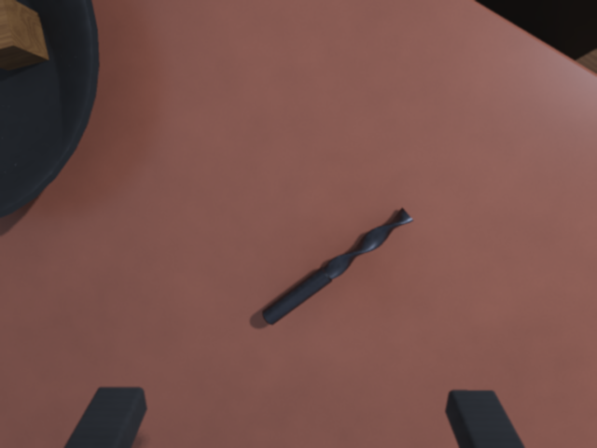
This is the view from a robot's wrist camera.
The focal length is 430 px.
How far from the camera would you say the cube at (20,36) is, in centimeters?
Answer: 21.0 cm
What depth would a depth sensor at the camera report for the spot at pixel (172,388), in centimeters?
Answer: 24.1 cm
Give me the range from the camera to the spot at pixel (383,308). [centimeters]
Answer: 22.3 cm
